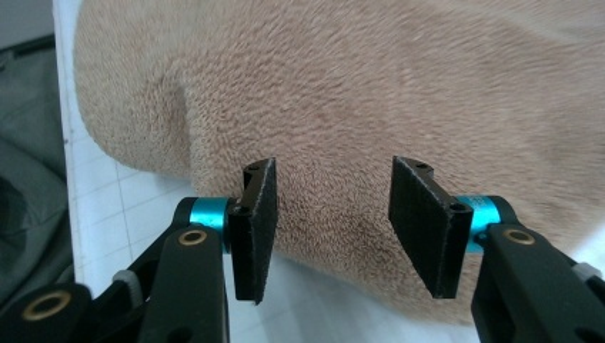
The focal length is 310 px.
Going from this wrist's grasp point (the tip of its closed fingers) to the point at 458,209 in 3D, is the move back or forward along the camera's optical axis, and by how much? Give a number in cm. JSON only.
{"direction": "back", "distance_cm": 4.0}

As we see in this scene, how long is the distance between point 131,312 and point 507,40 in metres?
0.202

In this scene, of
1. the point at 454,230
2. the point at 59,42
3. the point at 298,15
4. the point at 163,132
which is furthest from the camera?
the point at 59,42

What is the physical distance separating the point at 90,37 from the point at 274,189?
9.5cm

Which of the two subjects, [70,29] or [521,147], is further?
[70,29]

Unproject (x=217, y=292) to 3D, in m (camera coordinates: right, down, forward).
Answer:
(-0.015, 0.021, 0.055)

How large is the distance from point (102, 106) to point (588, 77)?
0.767 feet

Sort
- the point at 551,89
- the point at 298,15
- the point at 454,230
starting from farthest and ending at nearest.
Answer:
the point at 551,89 > the point at 298,15 > the point at 454,230

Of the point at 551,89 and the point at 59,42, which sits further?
the point at 59,42

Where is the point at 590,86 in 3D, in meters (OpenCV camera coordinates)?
(0.152, -0.044, 0.162)

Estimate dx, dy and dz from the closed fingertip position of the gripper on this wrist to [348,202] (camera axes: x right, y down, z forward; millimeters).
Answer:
(9, 5, 4)

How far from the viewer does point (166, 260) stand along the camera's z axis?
0.062m

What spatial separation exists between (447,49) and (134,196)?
0.177 m

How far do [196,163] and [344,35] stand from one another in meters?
0.092

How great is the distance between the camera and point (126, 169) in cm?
16.3

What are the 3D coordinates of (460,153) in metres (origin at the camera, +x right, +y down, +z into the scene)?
(0.069, -0.008, 0.135)

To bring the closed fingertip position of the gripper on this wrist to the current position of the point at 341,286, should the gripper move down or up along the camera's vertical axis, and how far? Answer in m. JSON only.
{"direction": "down", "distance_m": 0.036}

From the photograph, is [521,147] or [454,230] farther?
[521,147]

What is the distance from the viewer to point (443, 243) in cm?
7.1

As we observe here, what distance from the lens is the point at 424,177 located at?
0.273ft

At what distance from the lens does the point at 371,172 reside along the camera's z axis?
0.408 ft

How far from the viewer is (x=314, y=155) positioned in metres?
0.122

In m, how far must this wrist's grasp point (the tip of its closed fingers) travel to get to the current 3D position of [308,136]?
0.025

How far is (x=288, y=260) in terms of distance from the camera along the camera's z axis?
0.120m

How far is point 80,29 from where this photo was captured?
120 millimetres

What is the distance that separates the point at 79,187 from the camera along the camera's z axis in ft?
0.522
